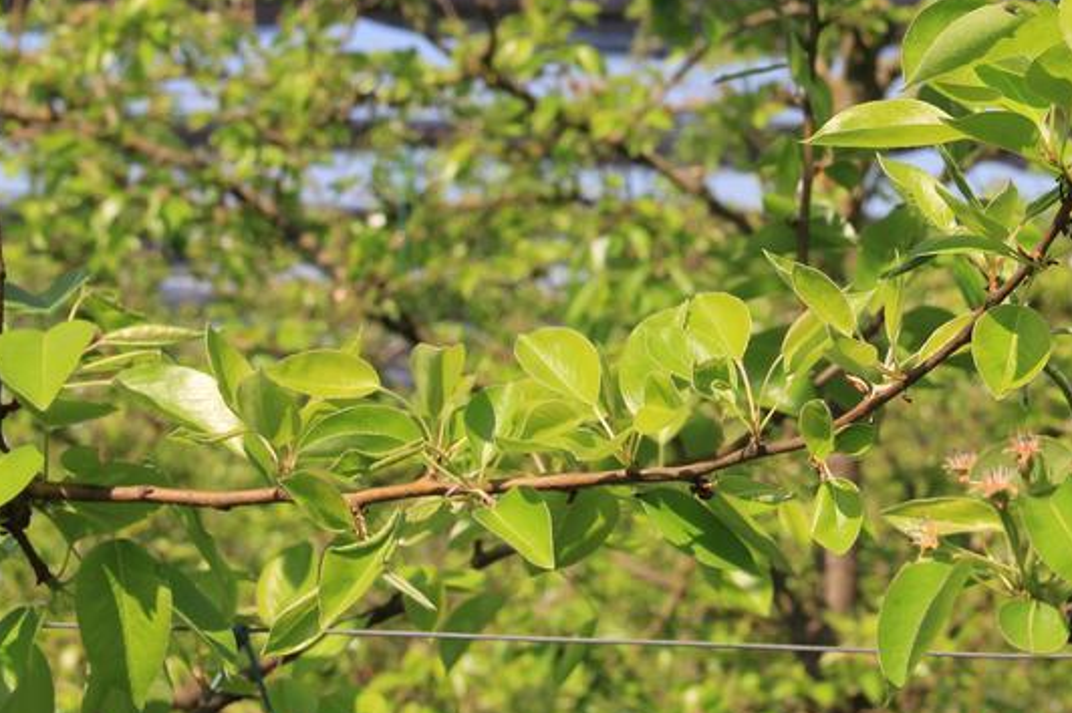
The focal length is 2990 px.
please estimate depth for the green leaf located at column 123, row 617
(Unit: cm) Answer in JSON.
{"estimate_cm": 113.9}
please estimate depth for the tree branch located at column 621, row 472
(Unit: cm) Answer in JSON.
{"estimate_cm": 111.2}
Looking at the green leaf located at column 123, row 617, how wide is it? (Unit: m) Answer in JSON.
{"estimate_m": 0.037}
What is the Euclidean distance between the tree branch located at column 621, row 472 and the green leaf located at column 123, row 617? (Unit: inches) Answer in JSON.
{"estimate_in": 7.9}
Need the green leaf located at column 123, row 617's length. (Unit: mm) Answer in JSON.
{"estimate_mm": 63}
